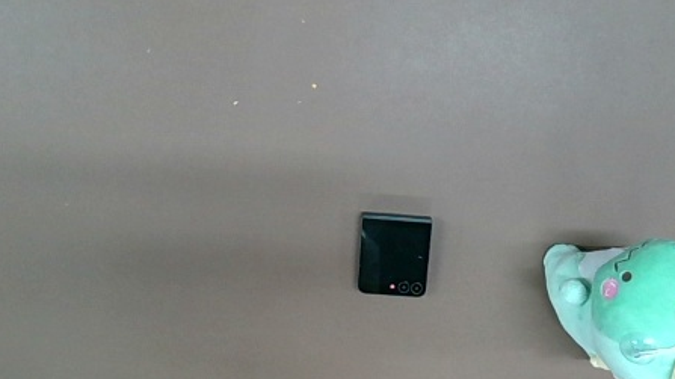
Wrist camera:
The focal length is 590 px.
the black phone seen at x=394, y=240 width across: 6.9 centimetres
